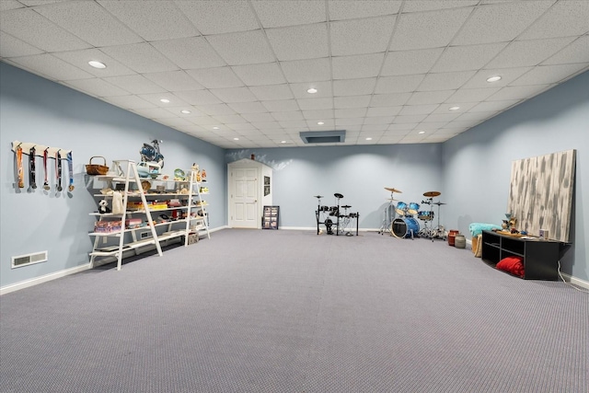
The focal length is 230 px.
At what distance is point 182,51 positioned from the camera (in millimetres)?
2580

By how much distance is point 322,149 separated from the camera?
311 inches

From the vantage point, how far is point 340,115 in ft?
15.5

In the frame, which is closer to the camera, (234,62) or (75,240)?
(234,62)

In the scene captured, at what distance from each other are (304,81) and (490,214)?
4.61 m

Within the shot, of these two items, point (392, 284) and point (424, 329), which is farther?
point (392, 284)

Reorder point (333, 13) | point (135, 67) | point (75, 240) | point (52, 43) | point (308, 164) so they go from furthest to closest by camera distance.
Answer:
point (308, 164), point (75, 240), point (135, 67), point (52, 43), point (333, 13)

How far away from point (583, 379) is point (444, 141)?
6.86 meters

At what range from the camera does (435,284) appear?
312 centimetres

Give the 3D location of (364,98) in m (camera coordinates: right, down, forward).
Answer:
(1.15, -1.61, 3.83)

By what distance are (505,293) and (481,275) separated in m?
0.66

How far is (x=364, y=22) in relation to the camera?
2.12 m

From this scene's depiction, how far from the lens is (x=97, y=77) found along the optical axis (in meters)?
3.20

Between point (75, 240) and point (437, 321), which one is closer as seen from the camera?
point (437, 321)

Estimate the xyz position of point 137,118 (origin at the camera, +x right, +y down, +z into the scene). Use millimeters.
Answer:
(-3187, -1589, 4770)

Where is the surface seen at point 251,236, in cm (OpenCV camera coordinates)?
(-124, 114, 678)

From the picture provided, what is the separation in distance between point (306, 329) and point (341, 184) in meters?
6.17

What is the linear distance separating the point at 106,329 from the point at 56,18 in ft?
9.17

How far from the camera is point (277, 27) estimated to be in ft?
7.17

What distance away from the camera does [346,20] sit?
6.88ft

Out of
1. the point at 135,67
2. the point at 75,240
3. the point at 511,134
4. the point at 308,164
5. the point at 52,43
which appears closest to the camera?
the point at 52,43

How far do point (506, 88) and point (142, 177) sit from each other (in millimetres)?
6192

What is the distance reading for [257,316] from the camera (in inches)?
91.1
